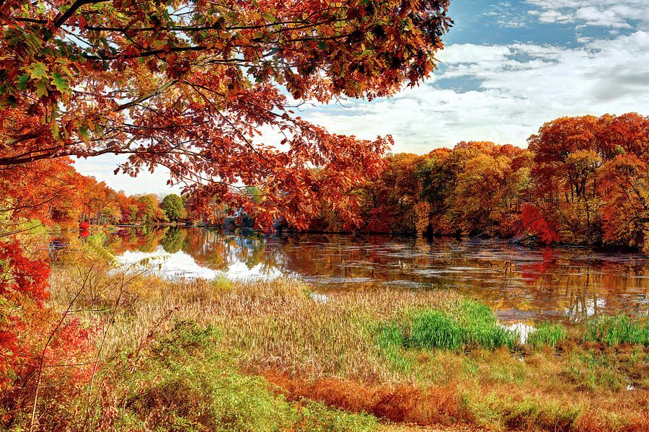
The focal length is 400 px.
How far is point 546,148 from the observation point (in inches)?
1537

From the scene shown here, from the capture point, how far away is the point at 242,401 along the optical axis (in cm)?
448

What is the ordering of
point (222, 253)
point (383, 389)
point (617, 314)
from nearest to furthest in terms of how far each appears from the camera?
point (383, 389) < point (617, 314) < point (222, 253)

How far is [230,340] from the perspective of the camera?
8836 mm

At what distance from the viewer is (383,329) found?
10203 mm

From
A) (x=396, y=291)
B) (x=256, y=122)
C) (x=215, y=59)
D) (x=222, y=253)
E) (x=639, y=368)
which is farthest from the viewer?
(x=222, y=253)

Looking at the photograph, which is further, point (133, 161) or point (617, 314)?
point (617, 314)

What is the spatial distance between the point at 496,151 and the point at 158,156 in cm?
6422

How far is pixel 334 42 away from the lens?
3131 millimetres

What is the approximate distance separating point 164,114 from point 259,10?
2.10 meters

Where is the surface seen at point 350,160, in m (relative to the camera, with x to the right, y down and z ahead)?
(0.32, -0.69, 5.03)

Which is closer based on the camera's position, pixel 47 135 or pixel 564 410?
pixel 47 135

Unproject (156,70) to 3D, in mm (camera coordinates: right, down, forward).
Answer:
(-1461, -1269, 3516)

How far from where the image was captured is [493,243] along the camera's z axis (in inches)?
1670

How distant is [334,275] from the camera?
72.0ft

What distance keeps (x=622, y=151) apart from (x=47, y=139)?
42.3m

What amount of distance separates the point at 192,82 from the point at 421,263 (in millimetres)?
23827

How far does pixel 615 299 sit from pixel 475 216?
38.2 metres

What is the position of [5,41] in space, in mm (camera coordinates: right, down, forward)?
(-2149, -1175, 2717)

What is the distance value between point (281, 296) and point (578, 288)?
12874mm

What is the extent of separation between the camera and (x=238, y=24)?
292 centimetres

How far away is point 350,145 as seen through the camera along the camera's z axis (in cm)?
512
